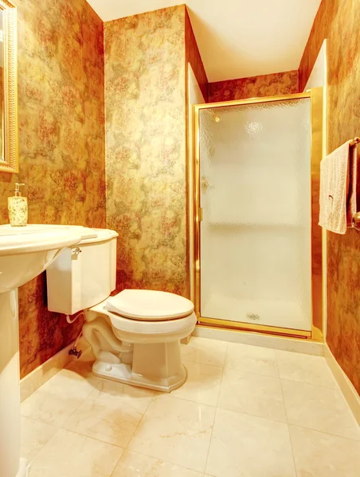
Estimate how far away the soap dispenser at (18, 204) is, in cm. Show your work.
Opposite edges: (17, 182), (17, 226)
Physical size ≈ 19.2 cm
Apparent size = 226 − 182 = 44 px
Focal length ≈ 260 px
Distance from the camera = focal length × physical size ÷ apparent size = 260 × 19.2 ÷ 44 = 113.5 cm
